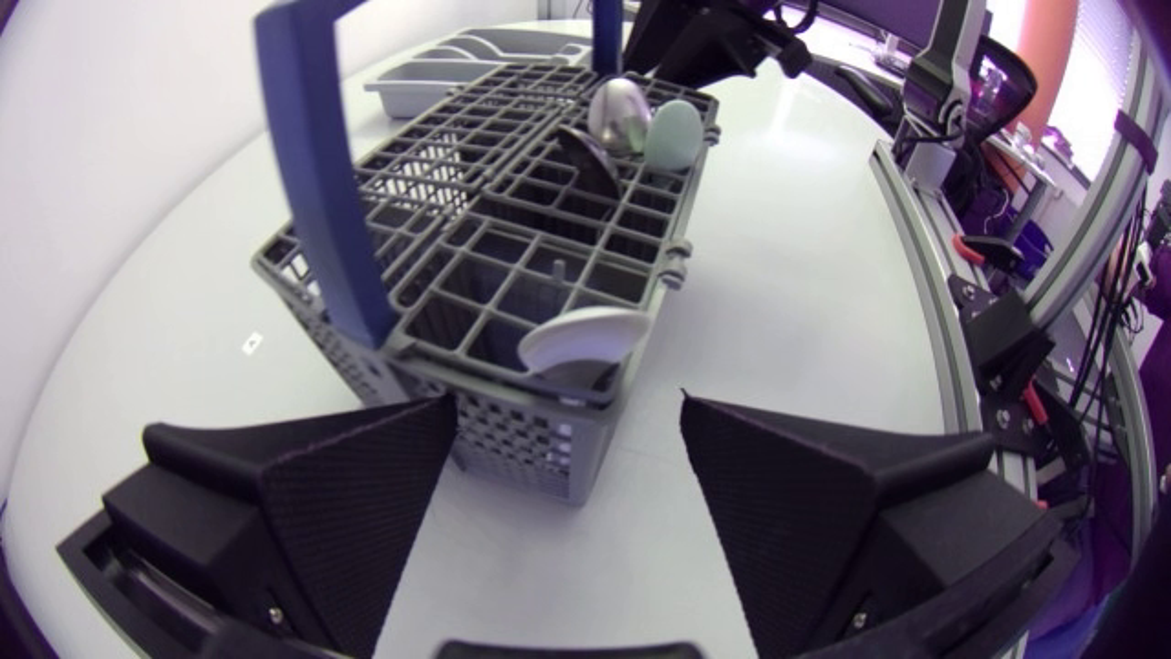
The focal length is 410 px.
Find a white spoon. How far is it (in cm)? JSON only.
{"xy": [584, 346], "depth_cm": 8.8}
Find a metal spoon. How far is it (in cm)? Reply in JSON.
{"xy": [617, 114], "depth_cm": 15.6}
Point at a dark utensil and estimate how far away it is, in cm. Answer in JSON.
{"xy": [595, 167], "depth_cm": 13.3}
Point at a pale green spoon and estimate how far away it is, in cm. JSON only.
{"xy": [674, 130], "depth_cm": 14.4}
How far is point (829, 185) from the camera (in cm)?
38.4
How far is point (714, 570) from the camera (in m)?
0.16
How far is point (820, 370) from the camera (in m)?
0.23
